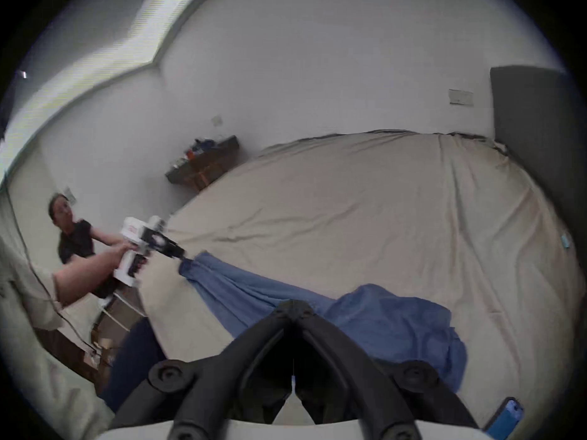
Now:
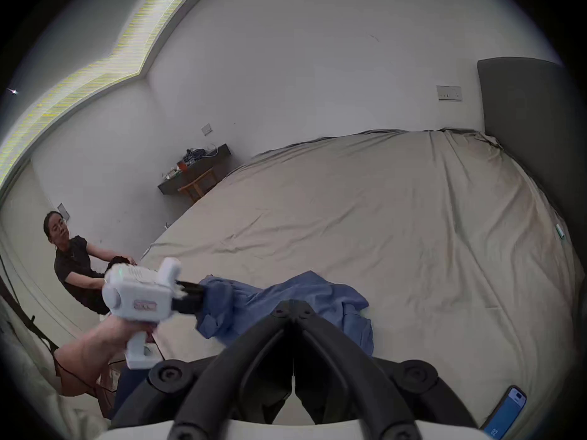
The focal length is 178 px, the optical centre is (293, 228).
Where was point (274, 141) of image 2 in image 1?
[283, 135]
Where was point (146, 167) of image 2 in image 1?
[154, 155]
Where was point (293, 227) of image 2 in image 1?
[296, 219]
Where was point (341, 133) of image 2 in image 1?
[350, 131]
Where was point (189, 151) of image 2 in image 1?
[198, 141]
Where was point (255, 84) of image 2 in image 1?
[267, 77]
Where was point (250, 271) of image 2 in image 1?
[250, 261]
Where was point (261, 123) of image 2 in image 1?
[271, 117]
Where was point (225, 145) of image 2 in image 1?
[234, 137]
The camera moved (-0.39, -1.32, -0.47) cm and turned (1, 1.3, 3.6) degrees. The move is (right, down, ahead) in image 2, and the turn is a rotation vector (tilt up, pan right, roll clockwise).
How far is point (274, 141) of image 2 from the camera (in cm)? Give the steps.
Same point in image 1: (283, 135)
Lens distortion: too large to triangulate
Depth by eye ≈ 144.5 cm
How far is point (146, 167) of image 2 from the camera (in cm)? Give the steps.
Same point in image 1: (154, 155)
Lens distortion: too large to triangulate
Depth by eye ≈ 166.4 cm
